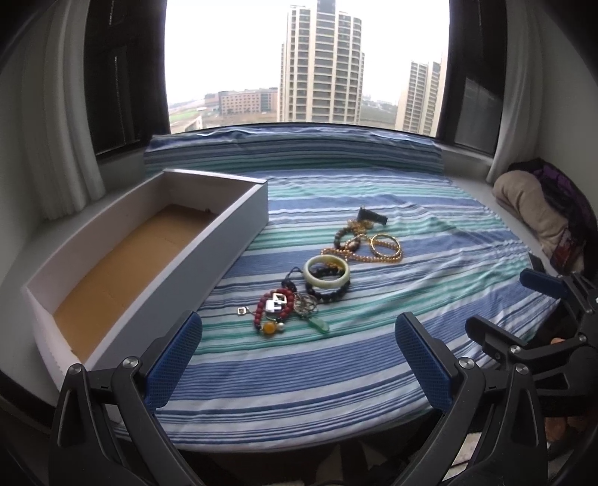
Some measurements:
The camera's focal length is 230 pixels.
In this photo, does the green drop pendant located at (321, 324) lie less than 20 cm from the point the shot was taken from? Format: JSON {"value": false}
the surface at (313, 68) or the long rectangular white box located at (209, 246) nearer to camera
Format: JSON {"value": "long rectangular white box located at (209, 246)"}
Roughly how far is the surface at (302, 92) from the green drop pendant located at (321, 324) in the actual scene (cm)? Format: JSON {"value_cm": 88.4}
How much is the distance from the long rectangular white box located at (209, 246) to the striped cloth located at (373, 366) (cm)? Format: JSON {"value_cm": 28.9}
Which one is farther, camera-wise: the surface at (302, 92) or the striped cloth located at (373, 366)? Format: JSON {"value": "surface at (302, 92)"}
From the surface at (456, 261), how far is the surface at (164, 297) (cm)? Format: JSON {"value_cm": 55.2}
